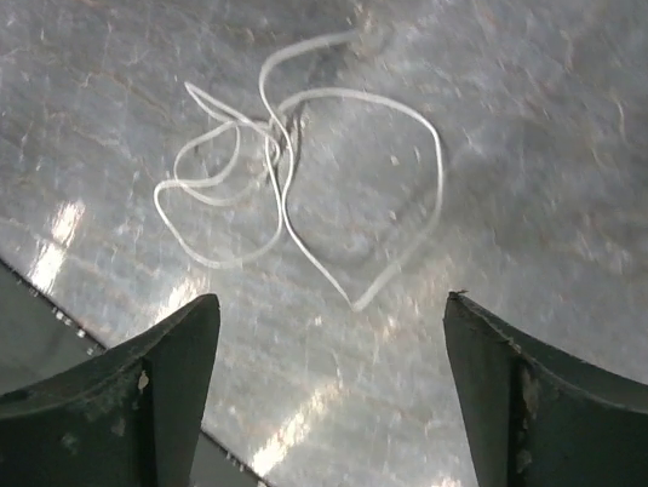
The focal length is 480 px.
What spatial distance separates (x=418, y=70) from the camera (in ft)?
0.661

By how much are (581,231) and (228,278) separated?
180mm

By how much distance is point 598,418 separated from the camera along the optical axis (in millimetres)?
63

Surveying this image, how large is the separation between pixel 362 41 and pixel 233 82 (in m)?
0.066

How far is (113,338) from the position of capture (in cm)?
31.2

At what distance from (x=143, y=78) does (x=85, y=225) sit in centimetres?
10.0

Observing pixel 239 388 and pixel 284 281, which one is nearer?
pixel 284 281

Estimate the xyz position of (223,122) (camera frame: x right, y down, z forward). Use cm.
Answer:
(-5.0, -6.0, 23.8)

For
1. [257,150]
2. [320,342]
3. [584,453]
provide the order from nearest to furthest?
[584,453] < [257,150] < [320,342]

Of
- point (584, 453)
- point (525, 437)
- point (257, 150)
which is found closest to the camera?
point (584, 453)

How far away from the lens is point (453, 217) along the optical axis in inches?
8.53

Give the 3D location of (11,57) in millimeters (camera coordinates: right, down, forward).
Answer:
(-173, -103, 265)

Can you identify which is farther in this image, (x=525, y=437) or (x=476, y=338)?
(x=476, y=338)

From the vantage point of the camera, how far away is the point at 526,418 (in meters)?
0.087

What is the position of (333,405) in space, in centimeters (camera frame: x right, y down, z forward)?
(0.6, 9.4, 27.3)

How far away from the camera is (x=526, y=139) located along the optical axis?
0.645 feet

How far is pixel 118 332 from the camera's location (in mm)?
308

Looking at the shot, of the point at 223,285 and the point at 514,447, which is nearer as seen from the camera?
the point at 514,447

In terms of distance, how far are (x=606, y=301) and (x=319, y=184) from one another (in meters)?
0.142

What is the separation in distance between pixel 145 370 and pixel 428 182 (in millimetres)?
156

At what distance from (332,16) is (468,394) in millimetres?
164

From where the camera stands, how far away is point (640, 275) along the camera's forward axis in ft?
0.654

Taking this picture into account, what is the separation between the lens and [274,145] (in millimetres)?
233
